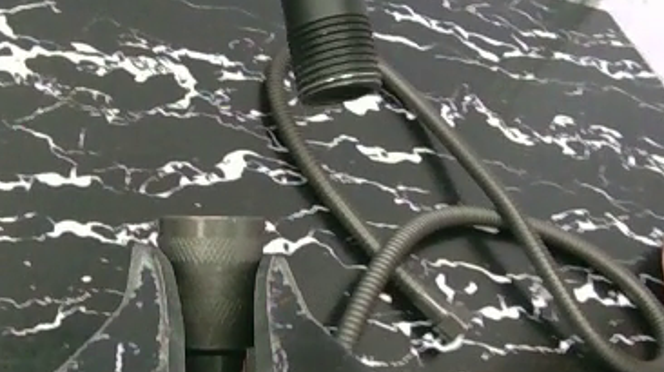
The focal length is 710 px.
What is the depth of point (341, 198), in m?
0.444
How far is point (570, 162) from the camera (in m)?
0.587
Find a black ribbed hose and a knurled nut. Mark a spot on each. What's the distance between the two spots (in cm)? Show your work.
Black ribbed hose: at (527, 236), depth ≈ 46.9 cm
Knurled nut: at (213, 238), depth ≈ 14.6 cm
Offset across the image ≈ 19.9 cm
Depth offset = 46.9 - 14.6 = 32.3 cm
Distance = √(offset across the image² + depth offset²) = √(19.9² + 32.3²) = 37.9 cm
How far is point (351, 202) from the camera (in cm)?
46.3
